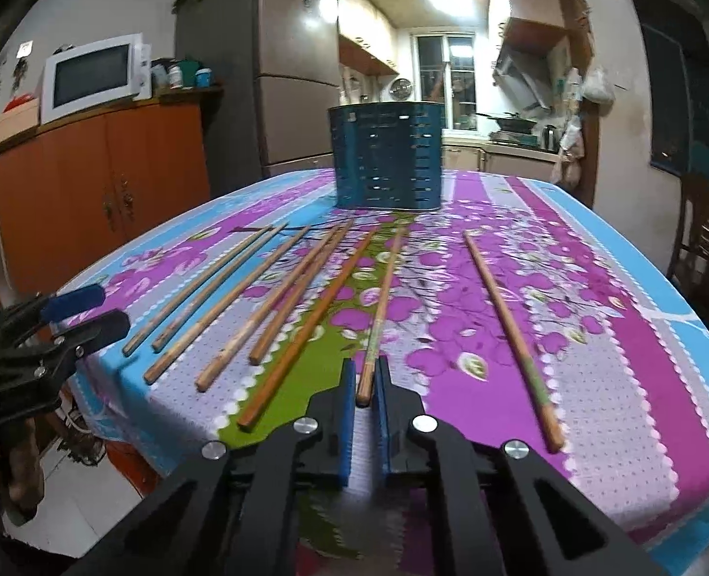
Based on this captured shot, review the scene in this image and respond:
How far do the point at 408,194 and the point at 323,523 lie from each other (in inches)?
13.87

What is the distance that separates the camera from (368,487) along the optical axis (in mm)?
86

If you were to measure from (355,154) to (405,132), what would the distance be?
2.84 inches

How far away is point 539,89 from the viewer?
5.024 feet

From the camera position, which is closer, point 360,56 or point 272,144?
point 272,144

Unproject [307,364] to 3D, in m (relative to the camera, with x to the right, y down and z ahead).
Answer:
(-0.024, 0.038, 0.144)

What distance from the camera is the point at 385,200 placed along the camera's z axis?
1.219ft

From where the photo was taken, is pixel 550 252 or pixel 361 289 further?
pixel 550 252

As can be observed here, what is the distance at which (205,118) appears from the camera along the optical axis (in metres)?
1.003

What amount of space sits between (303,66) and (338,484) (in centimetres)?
135.9

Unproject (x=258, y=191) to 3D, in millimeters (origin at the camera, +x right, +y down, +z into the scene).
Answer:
(-216, -217, 616)

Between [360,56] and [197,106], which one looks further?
[360,56]

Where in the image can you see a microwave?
(97, 78)

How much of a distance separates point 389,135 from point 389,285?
219 mm

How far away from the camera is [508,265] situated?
220 mm

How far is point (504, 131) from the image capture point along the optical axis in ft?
5.935

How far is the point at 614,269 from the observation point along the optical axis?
8.04 inches

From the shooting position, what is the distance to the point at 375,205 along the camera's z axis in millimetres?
380
